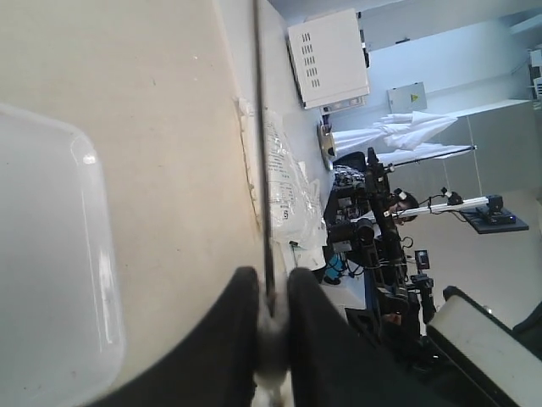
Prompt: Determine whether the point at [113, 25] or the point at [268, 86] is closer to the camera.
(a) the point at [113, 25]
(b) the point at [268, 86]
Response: (a)

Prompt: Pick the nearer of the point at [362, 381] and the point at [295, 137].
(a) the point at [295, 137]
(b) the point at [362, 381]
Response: (b)

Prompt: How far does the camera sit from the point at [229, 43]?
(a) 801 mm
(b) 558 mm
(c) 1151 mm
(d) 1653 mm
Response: (a)

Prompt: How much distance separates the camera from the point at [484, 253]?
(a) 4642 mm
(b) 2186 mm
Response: (a)

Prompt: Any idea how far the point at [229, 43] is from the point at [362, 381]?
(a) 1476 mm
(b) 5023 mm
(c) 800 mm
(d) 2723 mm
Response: (c)

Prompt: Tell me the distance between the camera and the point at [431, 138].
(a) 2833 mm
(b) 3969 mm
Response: (b)

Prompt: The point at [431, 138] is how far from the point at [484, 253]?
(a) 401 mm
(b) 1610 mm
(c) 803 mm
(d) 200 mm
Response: (b)

